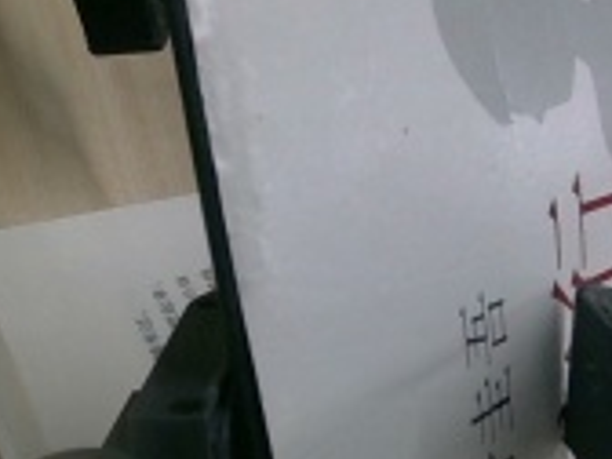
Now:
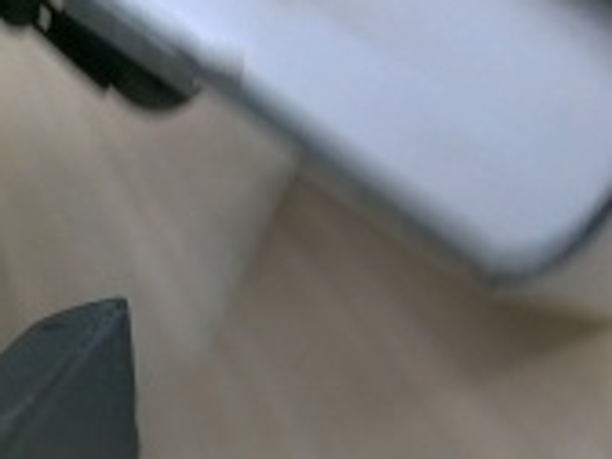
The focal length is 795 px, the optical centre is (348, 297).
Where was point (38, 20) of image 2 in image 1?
moved
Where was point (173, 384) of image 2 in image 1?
out of view
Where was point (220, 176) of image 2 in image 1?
hidden
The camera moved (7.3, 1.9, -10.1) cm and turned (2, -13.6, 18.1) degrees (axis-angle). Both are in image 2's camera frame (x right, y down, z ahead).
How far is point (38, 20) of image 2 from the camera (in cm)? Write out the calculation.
Match in image 1: it moved, so can't triangulate
Estimated depth ≈ 20.0 cm
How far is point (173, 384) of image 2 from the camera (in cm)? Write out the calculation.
Match in image 1: out of view, so can't triangulate
Estimated depth ≈ 26.6 cm
